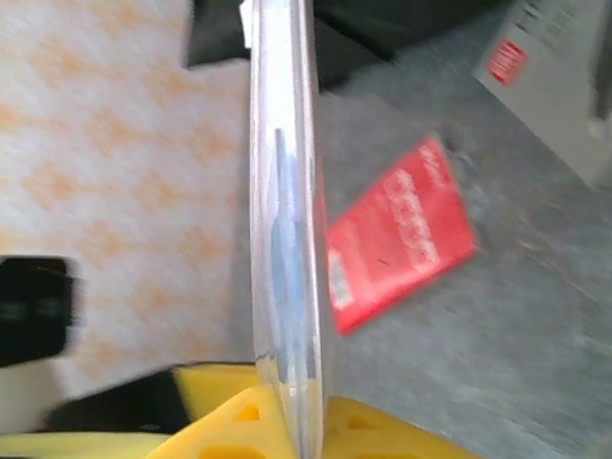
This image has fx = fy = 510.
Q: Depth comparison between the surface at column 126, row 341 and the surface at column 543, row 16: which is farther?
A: the surface at column 126, row 341
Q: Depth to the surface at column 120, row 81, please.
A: 24.5 inches
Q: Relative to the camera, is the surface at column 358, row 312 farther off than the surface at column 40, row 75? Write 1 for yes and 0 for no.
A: 0
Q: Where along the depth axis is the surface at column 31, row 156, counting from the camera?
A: 23.2 inches
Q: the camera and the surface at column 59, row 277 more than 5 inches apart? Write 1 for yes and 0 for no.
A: 1
